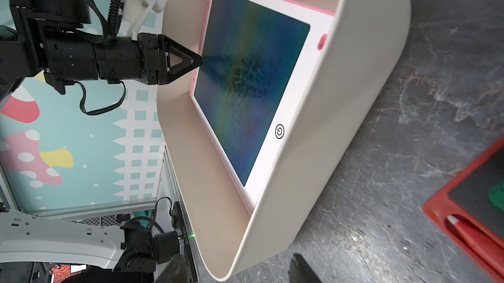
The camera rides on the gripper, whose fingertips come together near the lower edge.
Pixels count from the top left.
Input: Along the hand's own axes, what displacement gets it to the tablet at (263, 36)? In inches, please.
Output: 1.0 in to the right, 3.5 in up and 7.5 in forward, relative to the hand.
